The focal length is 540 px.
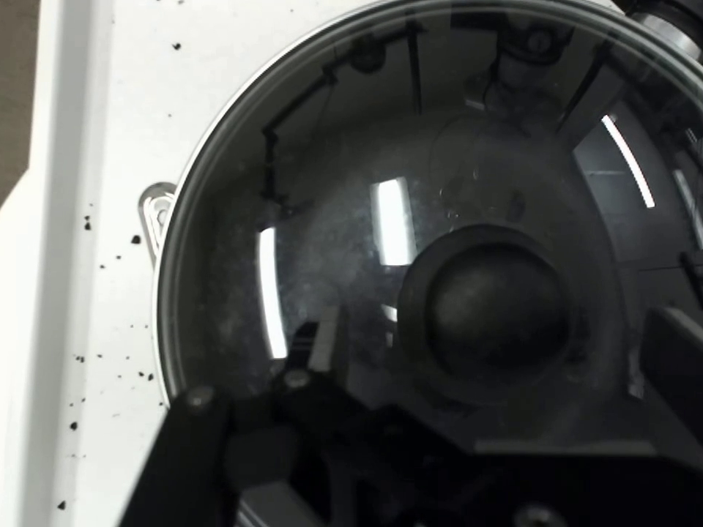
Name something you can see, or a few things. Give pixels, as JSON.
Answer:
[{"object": "lid", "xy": [332, 175]}]

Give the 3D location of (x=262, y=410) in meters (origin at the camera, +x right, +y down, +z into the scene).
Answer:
(-0.018, 0.031, 0.114)

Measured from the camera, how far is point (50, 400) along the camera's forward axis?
13.15 inches

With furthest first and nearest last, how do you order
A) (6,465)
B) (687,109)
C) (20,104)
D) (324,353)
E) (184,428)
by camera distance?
(20,104) → (6,465) → (687,109) → (324,353) → (184,428)

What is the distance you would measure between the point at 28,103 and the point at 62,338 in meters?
1.040

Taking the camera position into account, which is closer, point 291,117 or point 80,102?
point 291,117

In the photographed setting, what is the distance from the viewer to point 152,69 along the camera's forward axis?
0.345 meters

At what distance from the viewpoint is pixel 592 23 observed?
0.683 ft

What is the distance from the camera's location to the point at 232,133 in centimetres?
22.5

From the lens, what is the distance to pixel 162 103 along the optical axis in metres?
0.344

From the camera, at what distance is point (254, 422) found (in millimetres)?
111

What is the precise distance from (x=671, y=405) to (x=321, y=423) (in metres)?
0.099

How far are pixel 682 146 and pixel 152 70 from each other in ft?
0.984

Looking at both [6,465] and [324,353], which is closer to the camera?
[324,353]

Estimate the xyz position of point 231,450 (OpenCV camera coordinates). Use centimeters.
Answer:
(-2.2, 3.5, 10.2)

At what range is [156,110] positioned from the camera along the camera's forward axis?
34.4 centimetres

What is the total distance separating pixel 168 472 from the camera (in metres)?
0.091

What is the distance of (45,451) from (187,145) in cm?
20.2
